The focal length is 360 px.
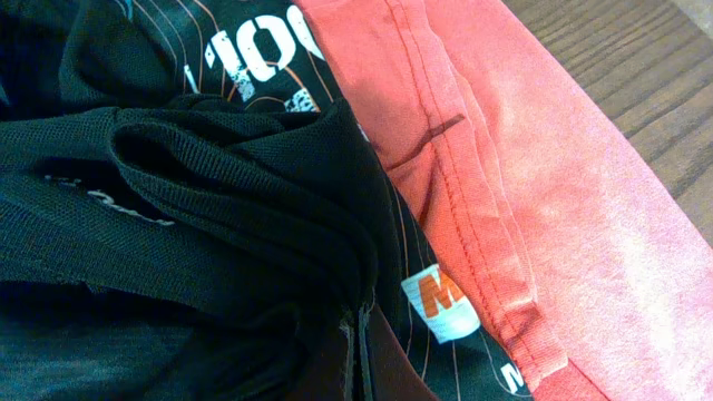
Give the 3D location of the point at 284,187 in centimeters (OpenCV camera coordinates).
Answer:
(-2.1, -0.3, 11.0)

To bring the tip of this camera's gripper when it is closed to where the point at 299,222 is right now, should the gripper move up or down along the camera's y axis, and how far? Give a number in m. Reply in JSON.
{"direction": "up", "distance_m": 0.028}

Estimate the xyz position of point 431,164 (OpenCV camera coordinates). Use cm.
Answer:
(3.4, -1.5, 15.9)

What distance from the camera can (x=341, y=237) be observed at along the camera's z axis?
114 mm

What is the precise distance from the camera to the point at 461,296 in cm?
12.5

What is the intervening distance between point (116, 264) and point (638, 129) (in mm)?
222

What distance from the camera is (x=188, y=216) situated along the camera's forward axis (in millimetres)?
106

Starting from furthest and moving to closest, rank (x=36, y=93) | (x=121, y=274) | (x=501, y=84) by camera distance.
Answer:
(x=501, y=84) → (x=36, y=93) → (x=121, y=274)

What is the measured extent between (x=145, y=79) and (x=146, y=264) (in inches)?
3.29

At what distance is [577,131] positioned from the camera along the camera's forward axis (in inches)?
6.55

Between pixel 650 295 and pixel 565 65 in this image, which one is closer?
pixel 650 295

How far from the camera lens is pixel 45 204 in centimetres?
10.7

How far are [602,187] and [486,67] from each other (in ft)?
0.250

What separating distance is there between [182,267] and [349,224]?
51 mm

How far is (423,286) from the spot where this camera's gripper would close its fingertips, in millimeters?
37

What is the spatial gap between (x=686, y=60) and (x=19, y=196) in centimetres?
28.5

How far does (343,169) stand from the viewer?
0.378ft

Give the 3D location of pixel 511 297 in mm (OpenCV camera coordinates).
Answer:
(63, 39, 143)

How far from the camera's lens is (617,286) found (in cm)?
14.8

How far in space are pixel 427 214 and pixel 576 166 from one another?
7.3 centimetres

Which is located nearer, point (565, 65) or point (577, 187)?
point (577, 187)

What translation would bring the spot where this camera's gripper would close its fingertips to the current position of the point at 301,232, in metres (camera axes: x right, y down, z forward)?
(-0.016, -0.025, 0.017)

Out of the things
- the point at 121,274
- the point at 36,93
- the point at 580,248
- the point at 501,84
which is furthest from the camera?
the point at 501,84

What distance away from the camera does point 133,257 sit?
0.347 feet

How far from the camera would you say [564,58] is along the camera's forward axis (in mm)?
180

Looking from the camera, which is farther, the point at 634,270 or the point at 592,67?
the point at 592,67

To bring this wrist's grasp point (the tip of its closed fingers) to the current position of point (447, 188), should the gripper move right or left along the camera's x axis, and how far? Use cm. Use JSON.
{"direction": "right", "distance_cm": 4.1}
